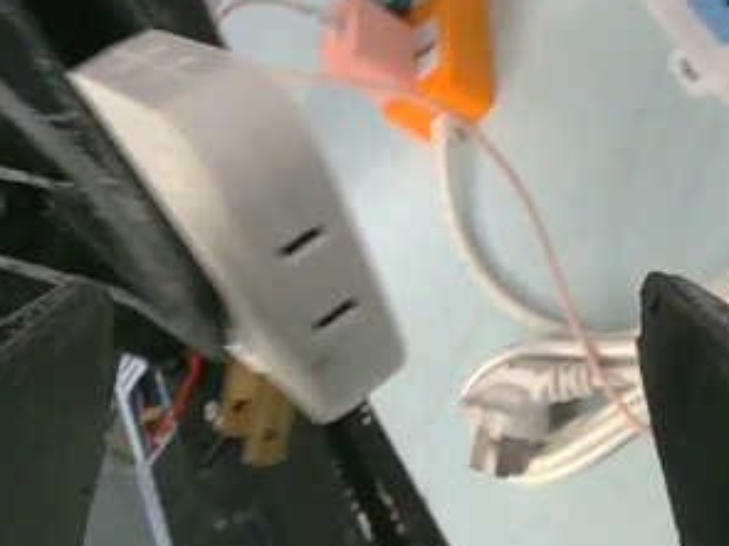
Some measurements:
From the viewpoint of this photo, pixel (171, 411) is 25.0 inches away.
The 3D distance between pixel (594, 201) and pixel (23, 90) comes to 12.6 inches.
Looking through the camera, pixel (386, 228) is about 21.7 inches away.
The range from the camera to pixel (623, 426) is 15.4 inches.
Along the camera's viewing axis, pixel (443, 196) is 20.2 inches out.
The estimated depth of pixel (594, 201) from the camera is 17.7 inches.
